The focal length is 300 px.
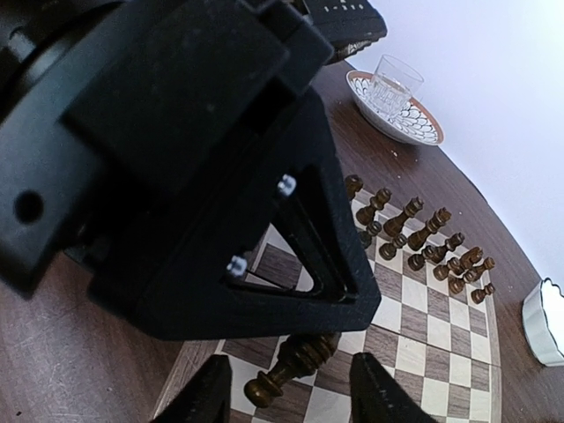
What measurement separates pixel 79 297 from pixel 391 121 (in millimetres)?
508

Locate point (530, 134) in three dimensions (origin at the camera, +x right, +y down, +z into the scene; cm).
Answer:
(44.6, -13.6, 40.7)

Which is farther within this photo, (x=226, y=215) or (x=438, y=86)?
(x=438, y=86)

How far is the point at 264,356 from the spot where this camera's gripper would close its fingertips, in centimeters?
8.2

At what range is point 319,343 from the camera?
0.296 ft

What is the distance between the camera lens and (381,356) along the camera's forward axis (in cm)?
19.1

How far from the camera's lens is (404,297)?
0.763 feet

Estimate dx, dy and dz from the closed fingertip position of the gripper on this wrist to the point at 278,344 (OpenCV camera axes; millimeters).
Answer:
(-7, 29, 82)

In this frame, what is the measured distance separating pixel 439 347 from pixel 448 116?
18.92 inches

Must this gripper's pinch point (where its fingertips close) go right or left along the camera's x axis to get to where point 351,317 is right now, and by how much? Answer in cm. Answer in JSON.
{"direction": "right", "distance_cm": 2.0}

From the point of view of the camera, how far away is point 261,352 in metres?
0.17

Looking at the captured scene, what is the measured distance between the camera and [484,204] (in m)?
0.47

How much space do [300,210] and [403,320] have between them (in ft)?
0.59

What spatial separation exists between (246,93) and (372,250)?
0.24m

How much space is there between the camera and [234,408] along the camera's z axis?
14.0 cm

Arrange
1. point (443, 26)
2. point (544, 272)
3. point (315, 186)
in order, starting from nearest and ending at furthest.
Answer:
point (315, 186), point (544, 272), point (443, 26)

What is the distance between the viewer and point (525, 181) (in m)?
0.43

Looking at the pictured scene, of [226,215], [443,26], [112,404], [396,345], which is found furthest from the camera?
[443,26]

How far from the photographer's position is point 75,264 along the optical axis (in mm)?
173

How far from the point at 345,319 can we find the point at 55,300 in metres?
0.18

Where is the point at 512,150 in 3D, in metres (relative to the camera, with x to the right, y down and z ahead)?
(0.423, -0.110, 0.441)

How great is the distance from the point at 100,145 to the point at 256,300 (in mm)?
50

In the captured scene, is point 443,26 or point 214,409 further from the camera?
point 443,26

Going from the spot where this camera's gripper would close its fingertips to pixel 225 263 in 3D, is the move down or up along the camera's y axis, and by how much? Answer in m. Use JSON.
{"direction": "up", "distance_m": 0.044}

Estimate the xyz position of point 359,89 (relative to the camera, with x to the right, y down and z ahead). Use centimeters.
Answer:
(13.4, -22.0, 51.0)

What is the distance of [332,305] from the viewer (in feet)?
0.28

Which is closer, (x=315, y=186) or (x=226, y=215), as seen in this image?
(x=226, y=215)
